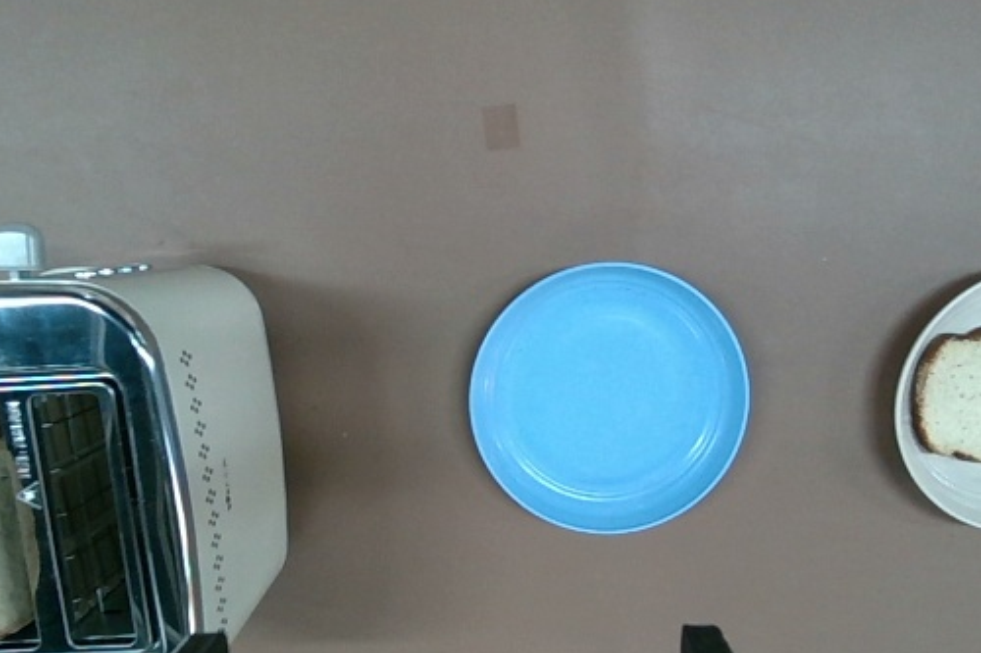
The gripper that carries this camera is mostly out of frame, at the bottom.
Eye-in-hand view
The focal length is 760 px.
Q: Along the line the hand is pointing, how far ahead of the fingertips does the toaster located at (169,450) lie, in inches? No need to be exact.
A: Approx. 9 inches.
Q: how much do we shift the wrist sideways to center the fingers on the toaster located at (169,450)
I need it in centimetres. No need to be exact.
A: Roughly 16 centimetres left for the toaster located at (169,450).
